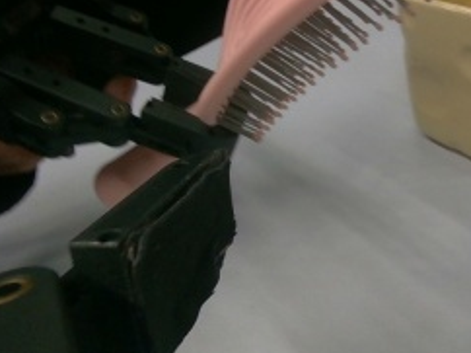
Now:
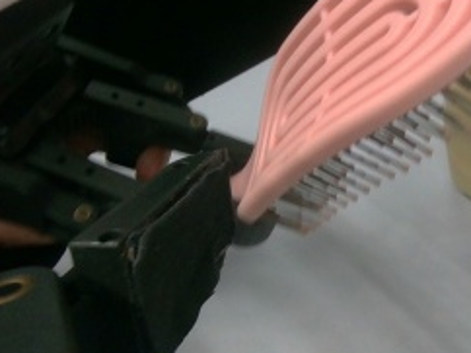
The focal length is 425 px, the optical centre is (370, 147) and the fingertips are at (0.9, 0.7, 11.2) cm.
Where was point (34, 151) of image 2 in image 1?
[1, 60]
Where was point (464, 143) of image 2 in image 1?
[423, 82]
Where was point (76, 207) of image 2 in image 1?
[44, 112]
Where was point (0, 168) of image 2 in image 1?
out of view
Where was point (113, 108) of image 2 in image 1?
[79, 31]
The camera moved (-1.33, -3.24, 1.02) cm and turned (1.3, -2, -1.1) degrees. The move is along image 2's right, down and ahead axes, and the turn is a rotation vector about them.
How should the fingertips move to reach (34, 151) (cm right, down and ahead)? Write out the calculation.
In image 1: (1, 60)
Lens distortion: small
Corrected for the turn = (1, 60) rotated by (-1.3, 2, 1.1) degrees = (29, 66)
Disparity in y = 66 − 151 = -85 px
Pixels from centre = 66 − 147 = -81 px
Depth = (focal length × move down − pixels from centre × move ahead) / disparity = (425 × (-3.24) − (-81) × 1.02) / (-85) = (-1377 − (-82.62)) / (-85) = -1294.38 / (-85) = 15.2 cm
Right of the camera ≈ -12.2 cm
Down from the camera ≈ 0.1 cm
Offset = (right, down, depth) − fingertips = (-12.2, 0.1, 15.2) − (0.9, 0.7, 11.2) = (-13.1, -0.6, 4.0) cm
If I closed now, would that point be between the fingertips? no
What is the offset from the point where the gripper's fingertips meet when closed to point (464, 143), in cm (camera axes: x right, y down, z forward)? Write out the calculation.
In image 1: (423, 82)
Lens distortion: small
Corrected for the turn = (423, 82) rotated by (-1.3, 2, 1.1) degrees = (439, 93)
Disparity in y = 93 − 143 = -50 px
Pixels from centre = 93 − 147 = -54 px
Depth = (focal length × move down − pixels from centre × move ahead) / disparity = (425 × (-3.24) − (-54) × 1.02) / (-50) = (-1377 − (-55.08)) / (-50) = -1321.92 / (-50) = 26.4 cm
Right of the camera = (x − centre x) × depth / focal length = (464 − 370) × 26.4 / 425 = 5.8 cm
Down from the camera = (y − centre y) × depth / focal length = (143 − 147) × 26.4 / 425 = -0.2 cm
Offset = (right, down, depth) − fingertips = (5.8, -0.2, 26.4) − (0.9, 0.7, 11.2) = (4.9, -0.9, 15.2) cm
If I closed now, would that point be between the fingertips? no
